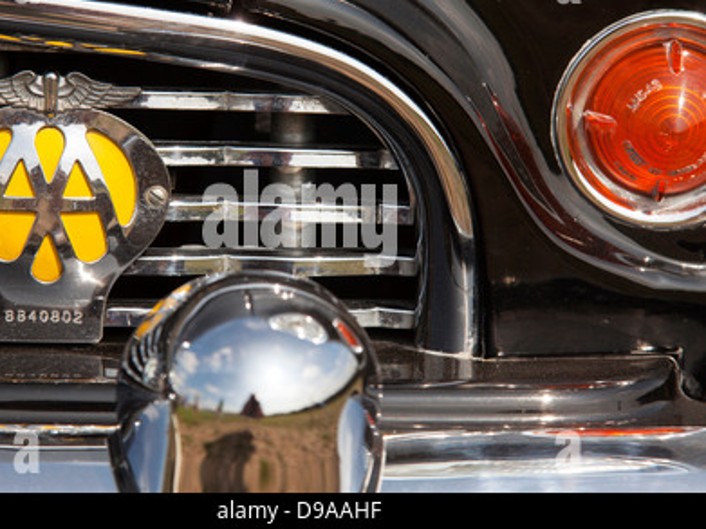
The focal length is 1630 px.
d(the winged emblem located at [49, 92], the aa badge located at [47, 203]): 5.6 centimeters
